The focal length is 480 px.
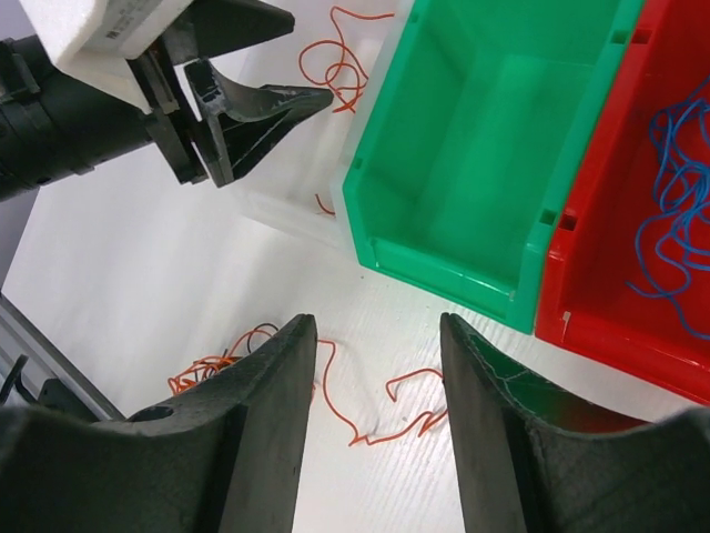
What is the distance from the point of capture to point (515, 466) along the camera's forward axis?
0.062 metres

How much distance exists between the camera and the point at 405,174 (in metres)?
0.306

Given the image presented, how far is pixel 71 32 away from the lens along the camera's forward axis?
0.153 meters

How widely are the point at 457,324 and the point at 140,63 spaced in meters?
0.154

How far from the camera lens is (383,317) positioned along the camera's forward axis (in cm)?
34.0

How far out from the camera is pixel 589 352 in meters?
0.234

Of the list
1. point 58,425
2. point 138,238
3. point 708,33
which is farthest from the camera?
point 138,238

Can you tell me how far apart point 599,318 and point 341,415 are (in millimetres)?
193

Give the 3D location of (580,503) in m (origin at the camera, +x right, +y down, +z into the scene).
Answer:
(0.024, 0.025, 0.049)

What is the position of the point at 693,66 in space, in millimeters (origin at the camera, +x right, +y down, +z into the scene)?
(176, -104, 237)

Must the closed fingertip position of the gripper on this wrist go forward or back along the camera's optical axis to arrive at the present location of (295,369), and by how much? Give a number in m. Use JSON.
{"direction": "back", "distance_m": 0.040}

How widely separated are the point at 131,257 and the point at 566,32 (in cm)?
43.7

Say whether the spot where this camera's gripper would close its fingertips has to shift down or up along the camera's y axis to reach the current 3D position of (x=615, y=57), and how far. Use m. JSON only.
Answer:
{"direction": "up", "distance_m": 0.112}

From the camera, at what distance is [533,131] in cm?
30.2

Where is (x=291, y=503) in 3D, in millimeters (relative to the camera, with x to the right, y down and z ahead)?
(-14, 53, 107)

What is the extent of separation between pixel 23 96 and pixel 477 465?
8.51 inches

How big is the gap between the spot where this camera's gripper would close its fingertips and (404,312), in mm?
185

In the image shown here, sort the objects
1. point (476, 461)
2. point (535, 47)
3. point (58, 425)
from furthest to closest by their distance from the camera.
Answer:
1. point (535, 47)
2. point (476, 461)
3. point (58, 425)

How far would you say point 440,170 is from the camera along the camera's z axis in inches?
12.99

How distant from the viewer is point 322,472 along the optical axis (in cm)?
34.6

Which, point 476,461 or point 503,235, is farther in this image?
point 503,235

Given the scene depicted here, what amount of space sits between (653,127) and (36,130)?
0.981ft

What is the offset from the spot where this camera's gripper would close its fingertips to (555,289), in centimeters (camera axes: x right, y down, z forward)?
(8.9, -0.6, 7.4)

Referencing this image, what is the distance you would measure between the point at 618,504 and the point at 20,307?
702 millimetres

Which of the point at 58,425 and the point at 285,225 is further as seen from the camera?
the point at 285,225

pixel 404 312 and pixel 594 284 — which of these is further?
pixel 404 312

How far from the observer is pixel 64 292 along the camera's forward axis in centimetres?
55.3
